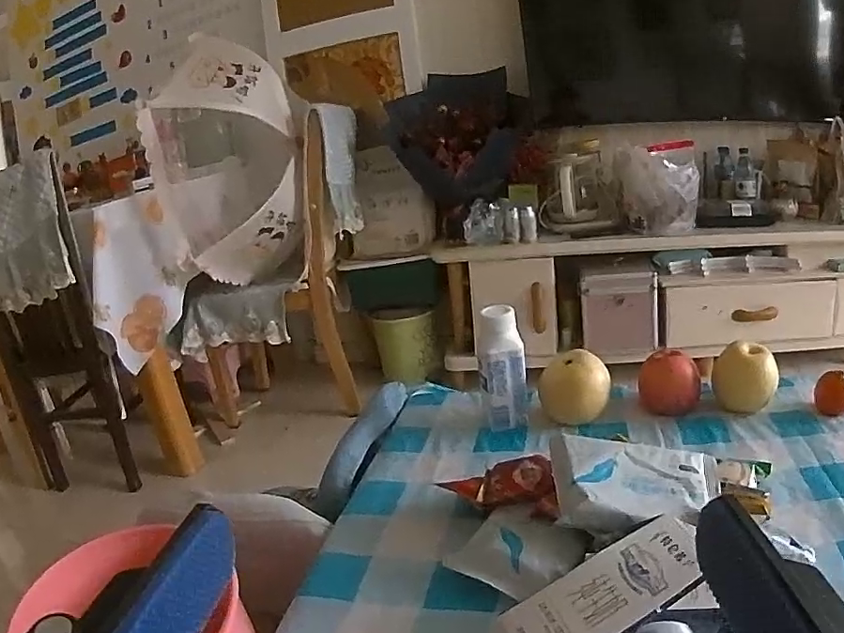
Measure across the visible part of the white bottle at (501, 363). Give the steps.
Real span ≈ 13.8 cm
Edge pixels: (496, 305), (508, 427)
Apparent span = √((508 − 496)² + (427 − 305)²) = 123 px
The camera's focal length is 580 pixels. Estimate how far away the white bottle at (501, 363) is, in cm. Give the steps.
Distance from the camera = focal length × real span ÷ apparent span = 580 × 13.8 ÷ 123 = 65.1 cm
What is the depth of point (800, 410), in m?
0.578
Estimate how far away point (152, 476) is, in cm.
146.0
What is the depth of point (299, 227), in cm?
152.4
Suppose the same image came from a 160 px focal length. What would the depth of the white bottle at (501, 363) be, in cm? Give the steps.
Distance from the camera = focal length × real span ÷ apparent span = 160 × 13.8 ÷ 123 = 18.0 cm
